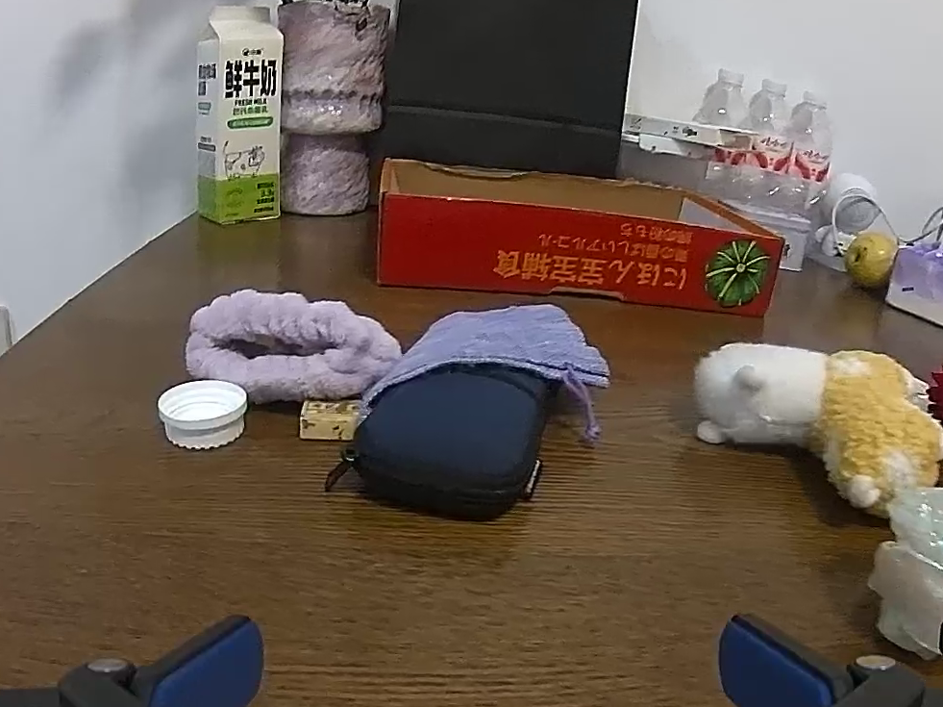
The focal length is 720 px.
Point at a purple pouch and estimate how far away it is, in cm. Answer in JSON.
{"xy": [496, 347], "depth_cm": 33.6}
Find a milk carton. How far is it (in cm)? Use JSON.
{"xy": [241, 121], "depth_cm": 64.3}
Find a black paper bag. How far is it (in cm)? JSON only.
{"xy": [515, 63], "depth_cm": 68.0}
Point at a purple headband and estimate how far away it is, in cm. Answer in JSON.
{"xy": [285, 347], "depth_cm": 32.7}
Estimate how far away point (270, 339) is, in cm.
32.3
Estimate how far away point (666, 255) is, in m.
0.535
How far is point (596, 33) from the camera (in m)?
0.664
